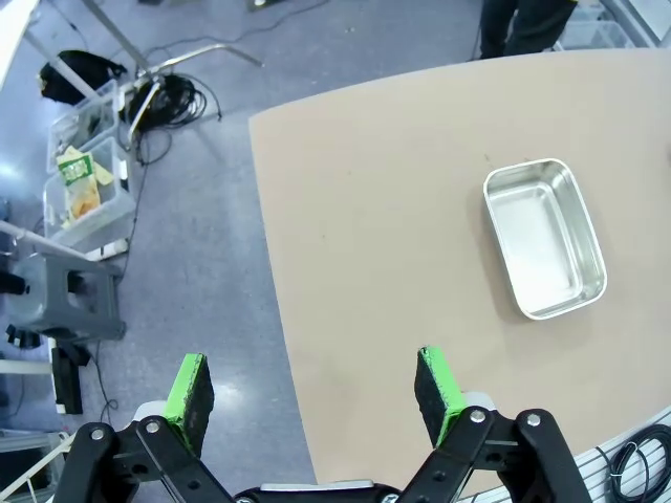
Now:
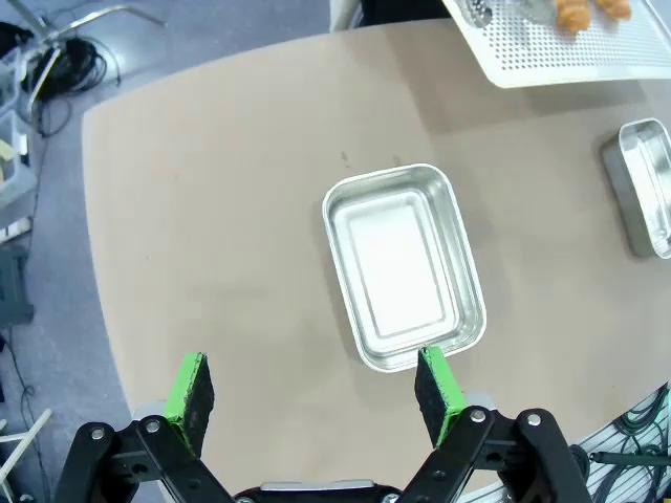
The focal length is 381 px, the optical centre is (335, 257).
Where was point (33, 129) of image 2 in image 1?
[131, 157]
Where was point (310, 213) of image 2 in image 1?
[465, 200]
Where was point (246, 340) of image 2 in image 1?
[412, 306]
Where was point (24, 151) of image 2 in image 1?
[124, 176]
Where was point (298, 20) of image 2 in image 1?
[388, 63]
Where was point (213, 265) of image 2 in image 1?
[382, 243]
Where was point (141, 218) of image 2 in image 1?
[313, 203]
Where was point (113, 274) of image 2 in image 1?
[284, 250]
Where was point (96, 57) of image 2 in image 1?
[195, 92]
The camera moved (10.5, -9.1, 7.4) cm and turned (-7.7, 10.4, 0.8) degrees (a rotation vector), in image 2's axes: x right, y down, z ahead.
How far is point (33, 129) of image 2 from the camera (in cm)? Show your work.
Same point in image 1: (131, 157)
Lens distortion: too large to triangulate
Estimated depth ≈ 127.2 cm
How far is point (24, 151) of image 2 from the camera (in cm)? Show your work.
Same point in image 1: (124, 176)
Lens distortion: too large to triangulate
Estimated depth ≈ 121.1 cm
